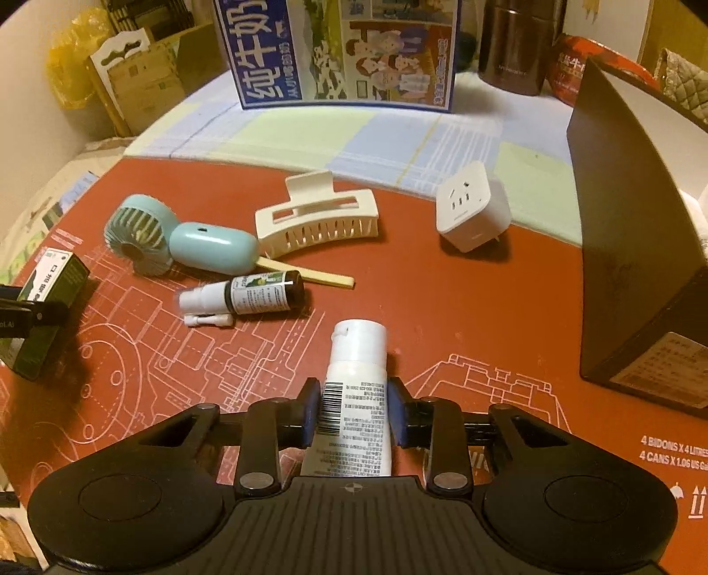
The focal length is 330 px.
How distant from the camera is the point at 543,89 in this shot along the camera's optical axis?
394mm

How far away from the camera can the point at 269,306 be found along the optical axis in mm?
195

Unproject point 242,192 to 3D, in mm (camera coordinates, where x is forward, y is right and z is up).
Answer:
(282, -102, 105)

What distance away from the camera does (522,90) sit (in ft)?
1.230

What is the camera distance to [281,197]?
0.272 meters

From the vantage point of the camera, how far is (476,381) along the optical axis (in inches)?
6.97

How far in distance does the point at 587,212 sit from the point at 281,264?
0.831 ft

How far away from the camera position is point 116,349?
0.200 metres

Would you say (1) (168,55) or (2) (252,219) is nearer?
(2) (252,219)

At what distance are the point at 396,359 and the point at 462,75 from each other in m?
0.483

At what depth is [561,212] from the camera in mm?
245

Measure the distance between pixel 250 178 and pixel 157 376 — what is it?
201 millimetres

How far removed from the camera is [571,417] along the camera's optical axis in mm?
157

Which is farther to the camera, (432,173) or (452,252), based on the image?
(432,173)

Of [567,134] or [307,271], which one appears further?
[567,134]

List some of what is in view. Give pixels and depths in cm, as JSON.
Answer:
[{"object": "white tube", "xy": [356, 385], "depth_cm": 12.8}, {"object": "small spray bottle", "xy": [248, 293], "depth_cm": 19.2}, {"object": "thin wooden stick", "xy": [319, 274], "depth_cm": 21.8}, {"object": "mint handheld fan", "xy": [176, 243], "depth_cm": 20.6}, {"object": "blue milk carton box", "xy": [345, 53], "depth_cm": 29.4}, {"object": "white plug cube", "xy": [471, 205], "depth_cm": 19.6}]

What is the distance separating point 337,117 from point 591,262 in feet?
1.009

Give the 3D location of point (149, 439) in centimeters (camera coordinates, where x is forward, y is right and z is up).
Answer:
(6.7, -5.1, -3.3)
